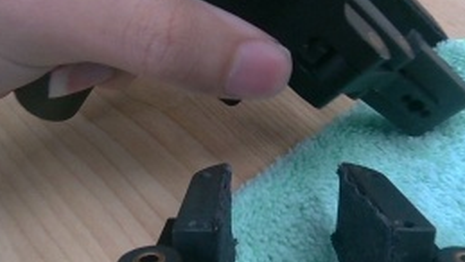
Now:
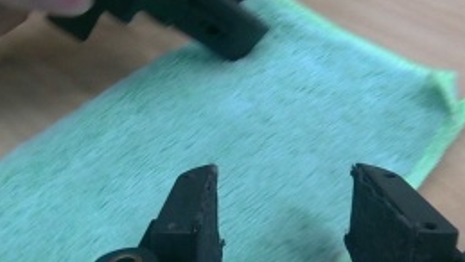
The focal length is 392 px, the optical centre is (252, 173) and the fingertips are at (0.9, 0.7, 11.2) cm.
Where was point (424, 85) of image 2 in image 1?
out of view
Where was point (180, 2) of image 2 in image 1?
[388, 76]
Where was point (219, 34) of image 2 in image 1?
[423, 111]
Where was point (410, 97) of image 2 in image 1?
out of view
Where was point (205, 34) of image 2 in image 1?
[405, 110]
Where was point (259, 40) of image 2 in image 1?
[459, 111]
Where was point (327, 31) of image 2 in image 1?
out of view
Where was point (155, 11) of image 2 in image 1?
[354, 90]
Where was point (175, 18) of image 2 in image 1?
[367, 92]
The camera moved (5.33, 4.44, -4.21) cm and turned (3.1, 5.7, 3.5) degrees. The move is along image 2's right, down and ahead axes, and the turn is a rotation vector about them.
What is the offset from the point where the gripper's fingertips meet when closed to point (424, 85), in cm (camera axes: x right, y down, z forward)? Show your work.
Match in image 1: out of view, so can't triangulate
Depth: about 16.5 cm
Right of the camera = (x - centre x) * depth / focal length = (424 - 252) * 16.5 / 392 = 7.2 cm
Down from the camera = (y - centre y) * depth / focal length = (85 - 173) * 16.5 / 392 = -3.7 cm
From the fingertips = (right, down, depth) - fingertips = (7.2, -3.7, 16.5) - (0.9, 0.7, 11.2) = (6.3, -4.4, 5.3) cm
If I closed now, would that point be between the fingertips? no
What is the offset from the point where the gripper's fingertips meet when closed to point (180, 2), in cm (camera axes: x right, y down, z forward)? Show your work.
Match in image 1: (388, 76)
Lens distortion: small
With the camera's turn undone = (388, 76) rotated by (-3.1, -5.7, -3.5) degrees = (339, 94)
Disparity in x = 339 - 180 = 159 px
Pixels from centre = 339 - 252 = 87 px
Depth = (focal length * move right - pixels from centre * move ahead) / disparity = (392 * 5.33 - 87 * (-4.21)) / 159 = (2089.36 - (-366.27)) / 159 = 2455.63 / 159 = 15.4 cm
Right of the camera = (x - centre x) * depth / focal length = (180 - 252) * 15.4 / 392 = -2.8 cm
Down from the camera = (y - centre y) * depth / focal length = (2 - 173) * 15.4 / 392 = -6.7 cm
From the fingertips = (right, down, depth) - fingertips = (-2.8, -6.7, 15.4) - (0.9, 0.7, 11.2) = (-3.7, -7.4, 4.2) cm
If I closed now, would that point be between the fingertips? no
